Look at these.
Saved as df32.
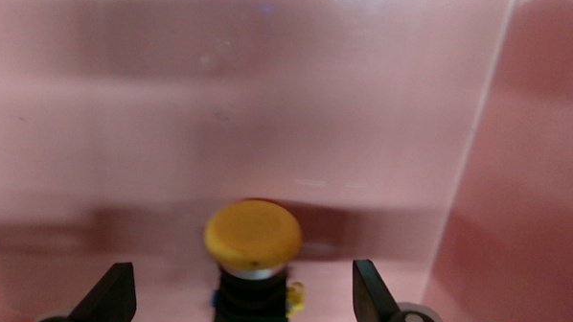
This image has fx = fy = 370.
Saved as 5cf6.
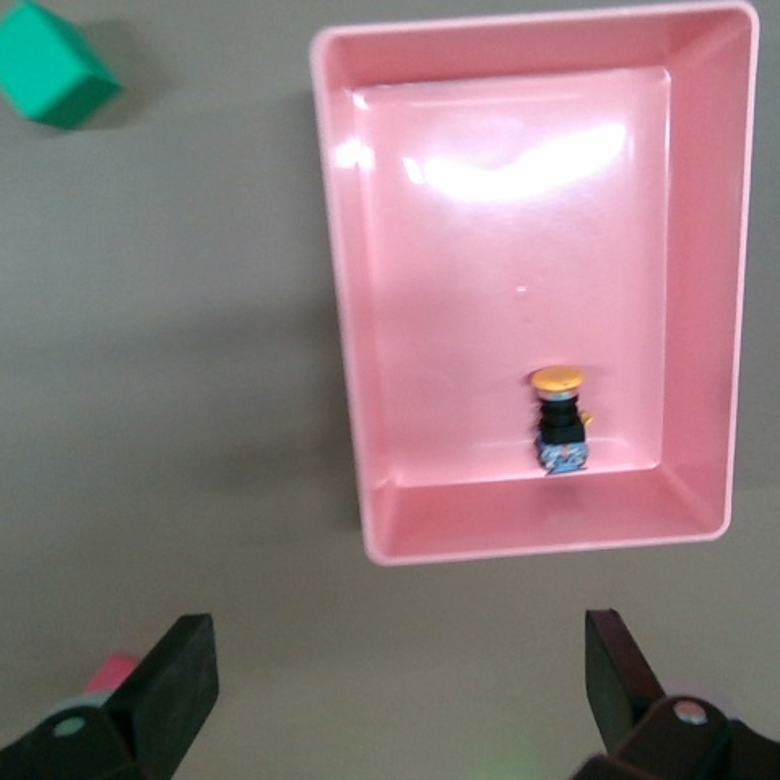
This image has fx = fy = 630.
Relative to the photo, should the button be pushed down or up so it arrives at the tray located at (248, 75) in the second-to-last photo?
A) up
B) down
A

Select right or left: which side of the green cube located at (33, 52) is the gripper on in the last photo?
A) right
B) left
A

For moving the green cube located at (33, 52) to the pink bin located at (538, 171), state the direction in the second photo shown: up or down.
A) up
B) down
B

